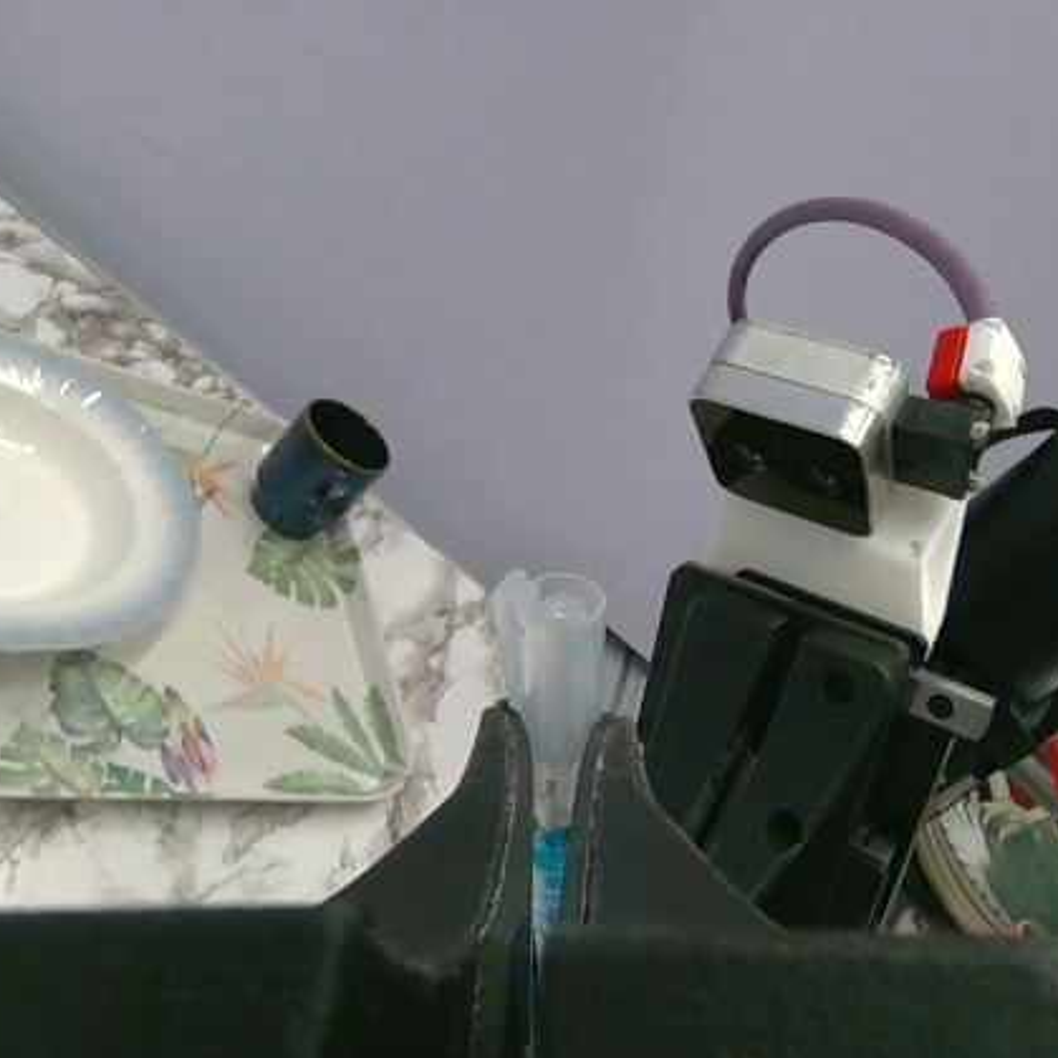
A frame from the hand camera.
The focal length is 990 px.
Input: Right or left? Which way must the dark cup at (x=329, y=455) be moved for it to appear horizontally centred in the photo?
Options: left | right
Output: right
Input: Would you say the dark cup is wider than 3 centimeters?
Options: No | Yes
Output: Yes
